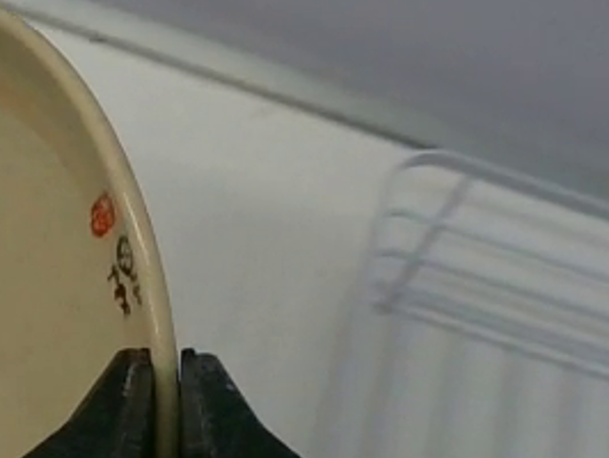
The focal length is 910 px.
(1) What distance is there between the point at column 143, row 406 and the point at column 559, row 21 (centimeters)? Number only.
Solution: 40.1
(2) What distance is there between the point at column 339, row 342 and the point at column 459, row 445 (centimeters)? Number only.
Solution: 7.2
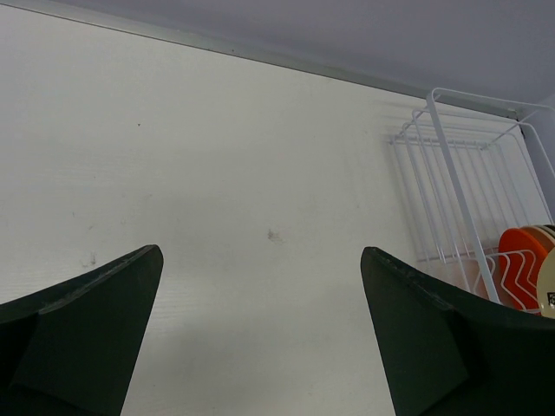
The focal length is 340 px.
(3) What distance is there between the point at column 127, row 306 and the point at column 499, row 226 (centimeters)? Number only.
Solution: 64.9
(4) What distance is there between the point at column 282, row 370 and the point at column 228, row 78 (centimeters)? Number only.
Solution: 36.7
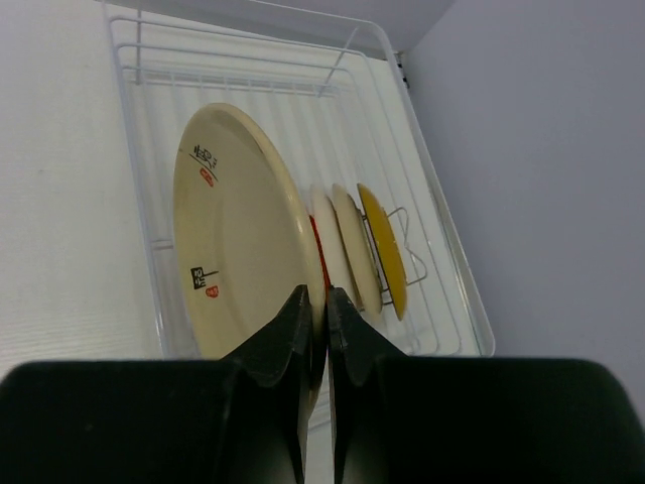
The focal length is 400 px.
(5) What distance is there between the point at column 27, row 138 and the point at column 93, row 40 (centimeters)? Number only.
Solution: 13.7
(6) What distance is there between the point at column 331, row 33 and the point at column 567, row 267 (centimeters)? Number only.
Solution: 46.7
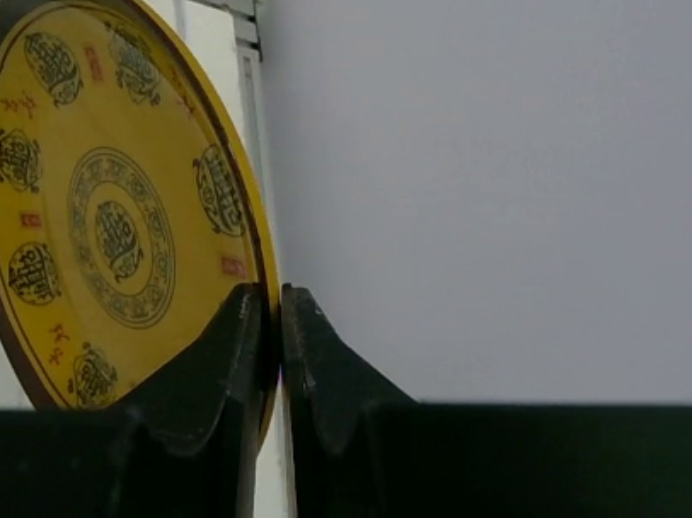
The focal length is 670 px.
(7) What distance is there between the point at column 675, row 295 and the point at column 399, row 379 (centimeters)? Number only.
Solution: 20.7
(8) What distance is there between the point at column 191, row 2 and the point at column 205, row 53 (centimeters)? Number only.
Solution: 4.9
